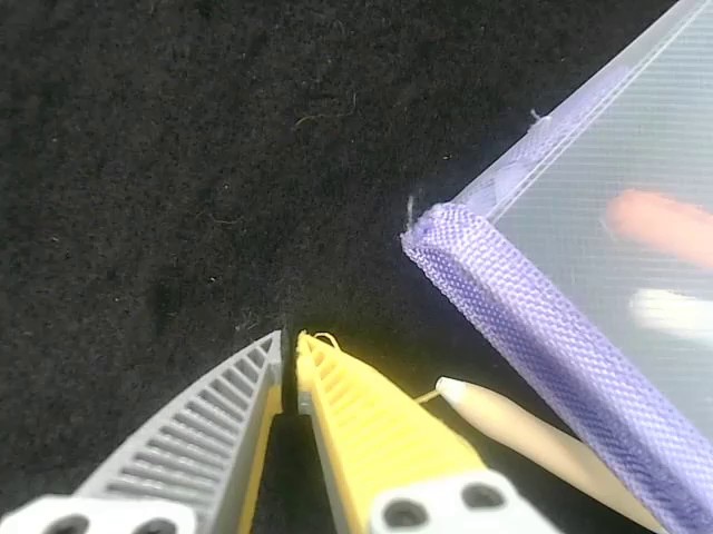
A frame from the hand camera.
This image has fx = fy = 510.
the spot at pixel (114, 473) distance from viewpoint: 0.08m
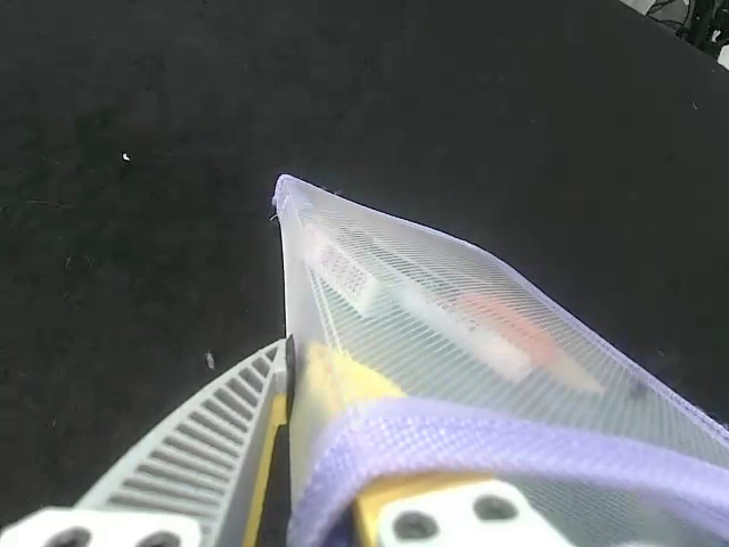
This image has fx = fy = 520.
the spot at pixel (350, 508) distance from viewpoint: 0.09m
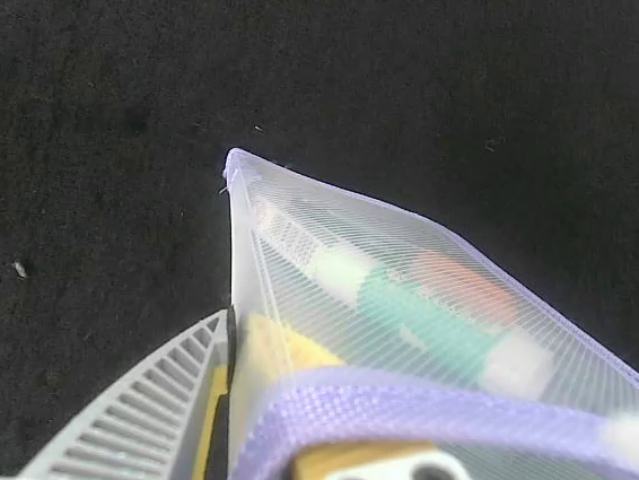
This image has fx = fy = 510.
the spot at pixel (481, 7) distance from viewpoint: 0.29m
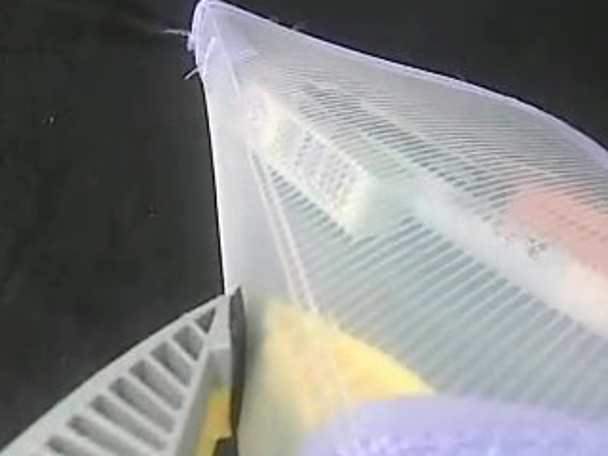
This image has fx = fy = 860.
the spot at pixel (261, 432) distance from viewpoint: 0.12m
